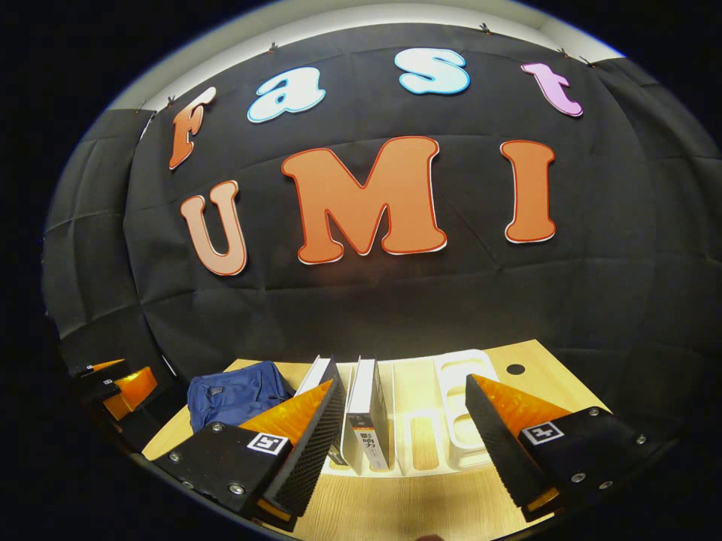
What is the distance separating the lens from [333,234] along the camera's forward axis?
1.865 ft

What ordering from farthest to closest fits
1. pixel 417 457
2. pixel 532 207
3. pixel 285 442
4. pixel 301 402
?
1. pixel 532 207
2. pixel 417 457
3. pixel 301 402
4. pixel 285 442

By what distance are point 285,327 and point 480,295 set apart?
58.2cm

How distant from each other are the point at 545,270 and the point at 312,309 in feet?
2.225

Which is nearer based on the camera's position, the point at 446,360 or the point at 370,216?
the point at 446,360

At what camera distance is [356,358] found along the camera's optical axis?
0.724m

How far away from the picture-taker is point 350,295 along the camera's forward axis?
633 millimetres

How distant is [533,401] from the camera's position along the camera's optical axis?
8.2 centimetres

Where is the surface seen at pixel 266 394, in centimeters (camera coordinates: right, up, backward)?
(-25.4, -35.4, -50.8)

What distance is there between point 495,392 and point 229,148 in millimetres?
775

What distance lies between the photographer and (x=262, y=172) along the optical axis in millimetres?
546

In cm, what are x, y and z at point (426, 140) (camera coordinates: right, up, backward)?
(14.0, 34.4, -46.6)

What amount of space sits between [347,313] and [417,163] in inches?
18.62

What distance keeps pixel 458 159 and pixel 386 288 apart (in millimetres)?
406

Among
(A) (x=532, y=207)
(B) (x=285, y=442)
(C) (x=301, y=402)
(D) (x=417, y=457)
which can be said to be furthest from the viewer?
(A) (x=532, y=207)

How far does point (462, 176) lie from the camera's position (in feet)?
1.596

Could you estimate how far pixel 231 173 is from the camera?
1.798ft

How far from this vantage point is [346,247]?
1.901 feet

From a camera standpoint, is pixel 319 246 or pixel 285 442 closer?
pixel 285 442

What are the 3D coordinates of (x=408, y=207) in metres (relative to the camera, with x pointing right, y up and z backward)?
(0.103, 0.163, -0.518)

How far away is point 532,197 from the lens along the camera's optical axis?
0.474 m

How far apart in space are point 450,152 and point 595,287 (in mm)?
680

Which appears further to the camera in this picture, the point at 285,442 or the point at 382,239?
the point at 382,239
